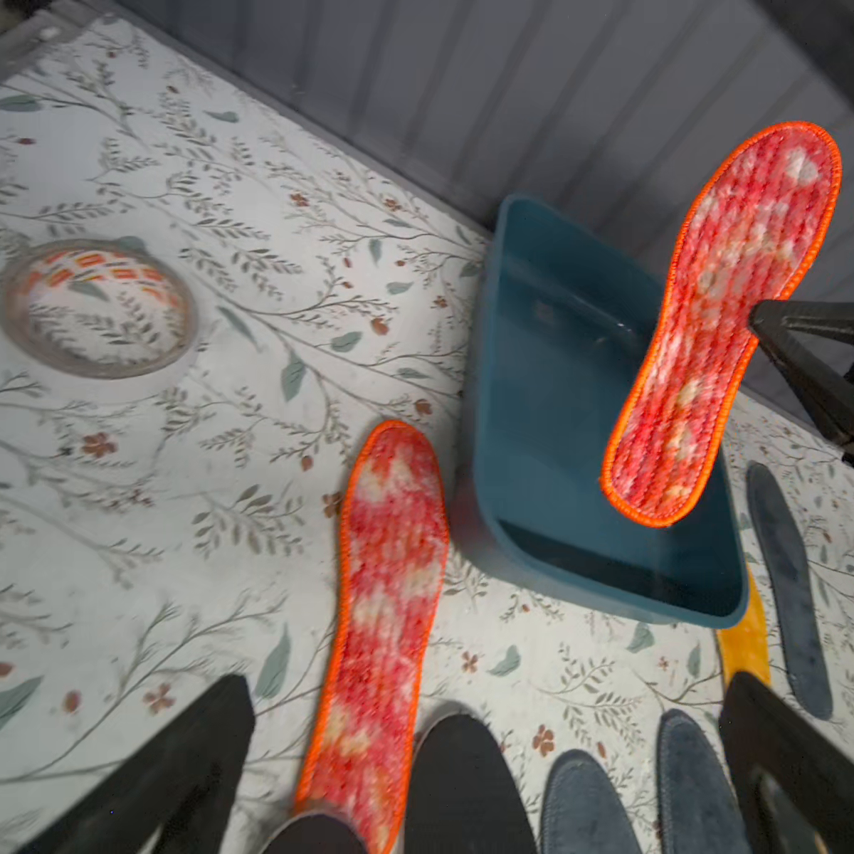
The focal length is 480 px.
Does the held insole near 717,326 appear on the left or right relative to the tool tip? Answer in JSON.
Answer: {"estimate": "right"}
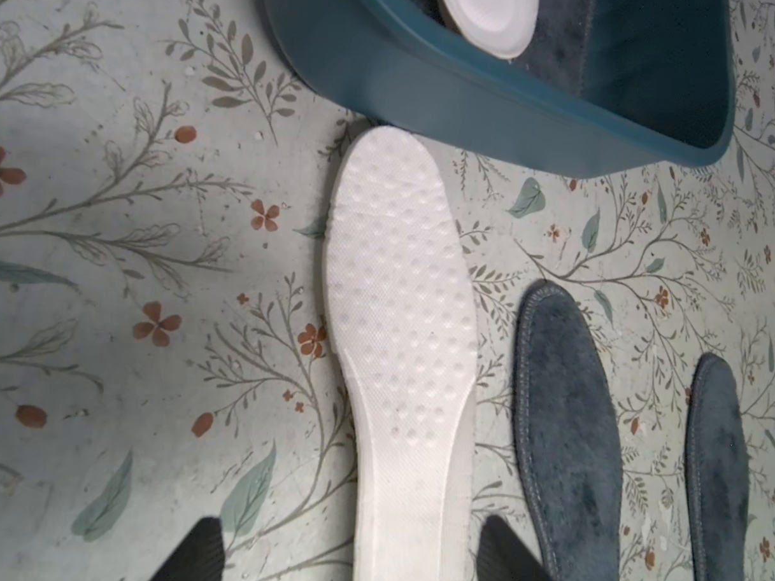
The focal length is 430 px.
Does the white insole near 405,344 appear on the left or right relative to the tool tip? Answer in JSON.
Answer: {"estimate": "right"}
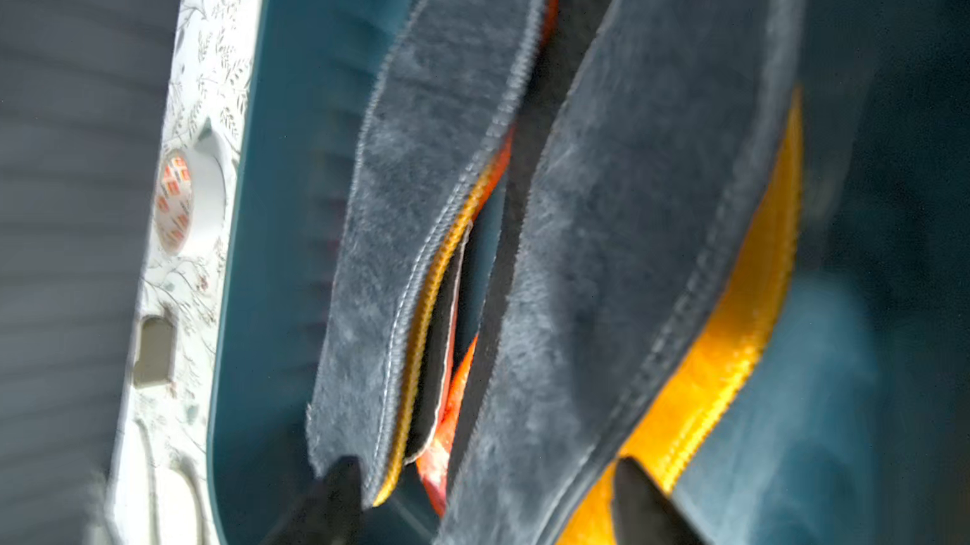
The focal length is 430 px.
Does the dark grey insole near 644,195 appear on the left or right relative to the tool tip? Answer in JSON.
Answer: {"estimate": "right"}
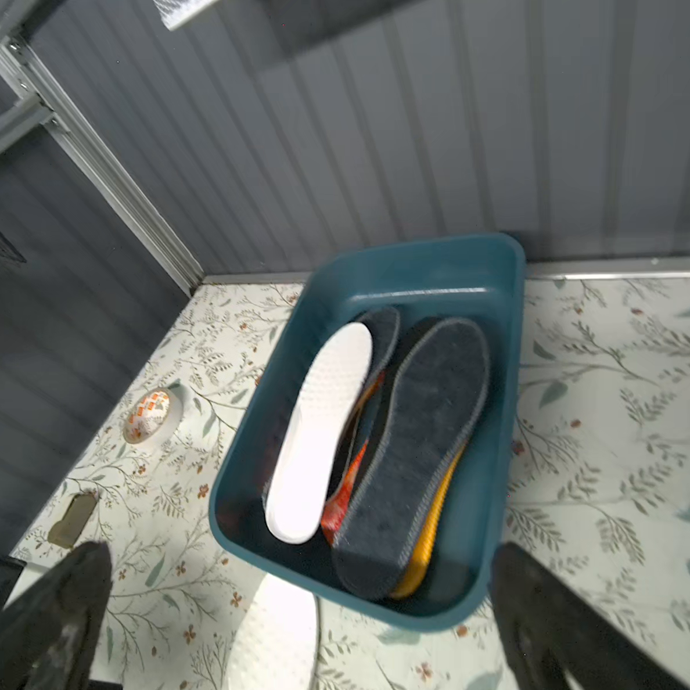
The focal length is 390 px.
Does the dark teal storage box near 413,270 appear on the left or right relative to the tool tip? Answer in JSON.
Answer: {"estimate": "right"}
